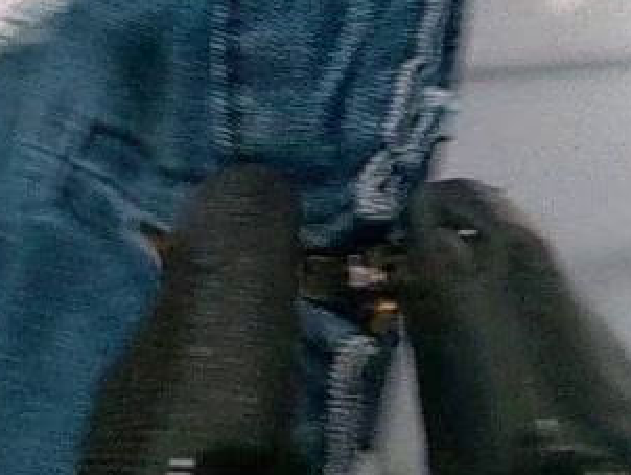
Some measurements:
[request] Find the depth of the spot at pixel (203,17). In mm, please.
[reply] 123
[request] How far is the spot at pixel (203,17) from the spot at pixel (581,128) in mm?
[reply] 111
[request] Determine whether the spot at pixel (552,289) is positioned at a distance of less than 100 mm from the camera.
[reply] Yes.
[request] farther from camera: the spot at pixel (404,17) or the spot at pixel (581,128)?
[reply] spot at pixel (581,128)
